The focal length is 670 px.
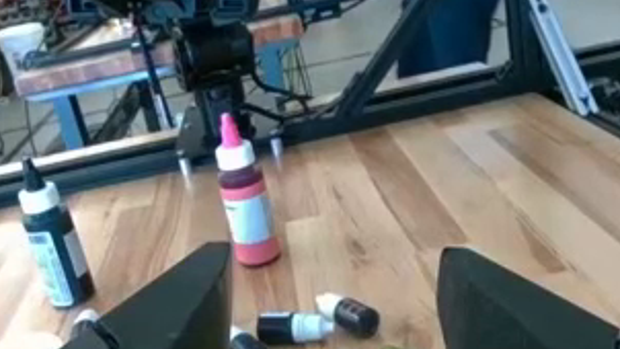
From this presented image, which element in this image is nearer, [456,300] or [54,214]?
[456,300]

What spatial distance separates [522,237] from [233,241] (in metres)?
0.239

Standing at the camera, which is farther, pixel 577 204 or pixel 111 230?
pixel 111 230

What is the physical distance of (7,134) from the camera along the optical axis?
153.89 inches

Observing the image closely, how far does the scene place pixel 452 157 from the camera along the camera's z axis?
66.1cm

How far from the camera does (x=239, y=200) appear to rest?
0.508 meters

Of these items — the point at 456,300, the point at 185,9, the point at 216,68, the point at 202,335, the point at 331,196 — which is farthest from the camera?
the point at 216,68

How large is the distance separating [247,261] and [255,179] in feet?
0.222

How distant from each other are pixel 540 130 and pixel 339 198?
22.8 cm

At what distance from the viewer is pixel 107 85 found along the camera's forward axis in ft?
6.609

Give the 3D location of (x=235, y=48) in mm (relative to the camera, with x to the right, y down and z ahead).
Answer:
(-83, -139, 727)

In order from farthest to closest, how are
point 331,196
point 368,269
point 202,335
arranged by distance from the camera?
point 331,196, point 368,269, point 202,335

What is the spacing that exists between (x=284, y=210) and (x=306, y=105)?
26.0 centimetres

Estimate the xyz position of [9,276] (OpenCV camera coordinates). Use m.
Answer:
(-0.276, 0.093, 0.600)

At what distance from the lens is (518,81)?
2.628 feet

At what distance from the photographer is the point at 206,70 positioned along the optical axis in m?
0.722

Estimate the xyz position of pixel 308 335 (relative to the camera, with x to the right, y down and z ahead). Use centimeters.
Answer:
(-0.1, 10.0, 41.6)

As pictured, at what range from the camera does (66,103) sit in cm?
201.8

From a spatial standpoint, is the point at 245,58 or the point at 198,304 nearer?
the point at 198,304

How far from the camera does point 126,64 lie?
1994 mm

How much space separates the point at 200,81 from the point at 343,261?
0.312 m

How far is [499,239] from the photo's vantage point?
0.496 meters

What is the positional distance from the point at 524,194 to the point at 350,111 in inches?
11.30
